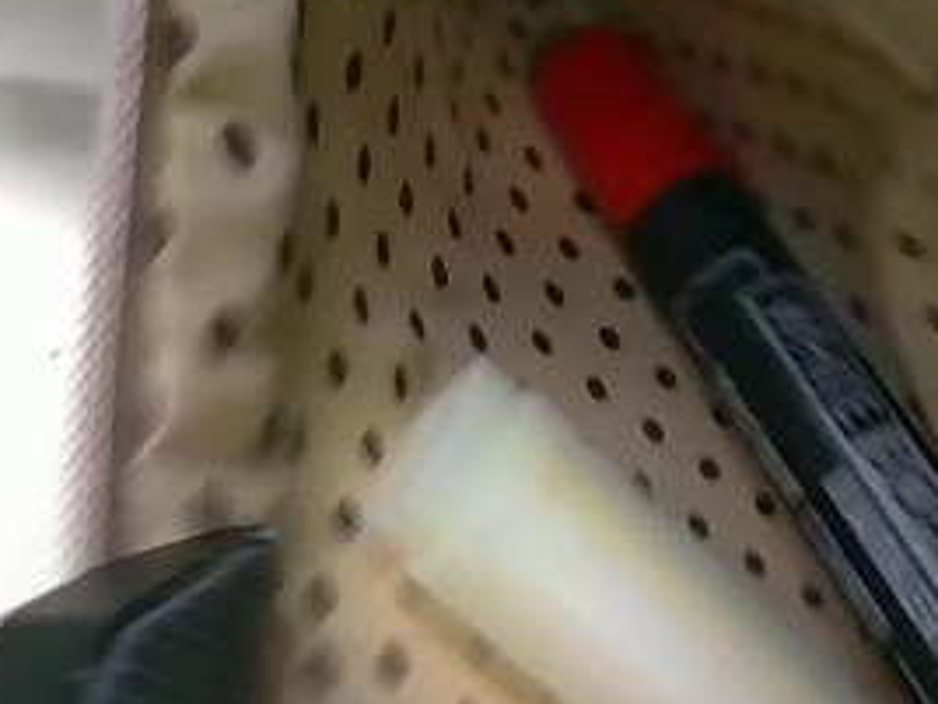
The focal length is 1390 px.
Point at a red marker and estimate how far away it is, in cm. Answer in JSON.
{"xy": [852, 467], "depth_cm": 13.9}
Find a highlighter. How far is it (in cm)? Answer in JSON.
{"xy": [673, 698], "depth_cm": 13.0}
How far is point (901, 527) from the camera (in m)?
0.138
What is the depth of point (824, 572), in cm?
14.5
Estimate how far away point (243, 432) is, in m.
0.097
